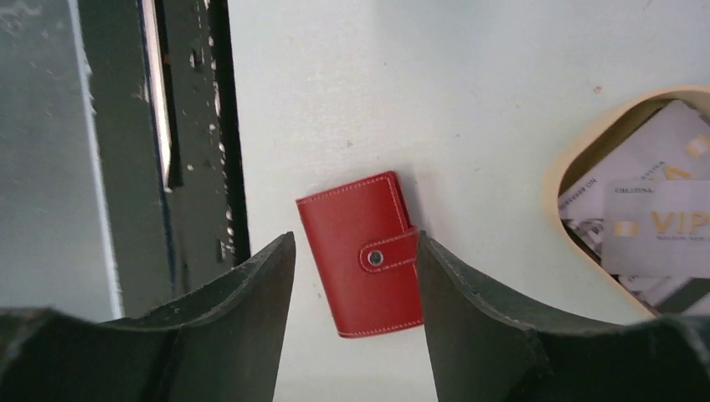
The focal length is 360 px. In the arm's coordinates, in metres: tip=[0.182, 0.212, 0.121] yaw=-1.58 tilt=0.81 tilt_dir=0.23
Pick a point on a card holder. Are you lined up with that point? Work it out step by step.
Card holder: pixel (361, 230)
Spot straight below the gripper: (387, 212)
Error right in the image ≈ -0.017 m
Error up in the image ≈ -0.012 m
Image right, in the arm's axes = (cos(yaw), sin(yaw)) = (cos(-1.58), sin(-1.58)) = (-0.009, -1.000)
Image up, in the arm's axes = (-sin(yaw), cos(yaw)) = (1.000, -0.009)
Move = error right × image right + error up × image up = -0.017 × (-0.009, -1.000) + (-0.012) × (1.000, -0.009) = (-0.012, 0.017) m
Goal = tip + move = (0.182, 0.212) + (-0.012, 0.017) = (0.170, 0.229) m
Length of the move = √((-0.012)² + 0.017²) = 0.021 m
Lined up (within 0.02 m)? 0.021 ≥ 0.02, so no
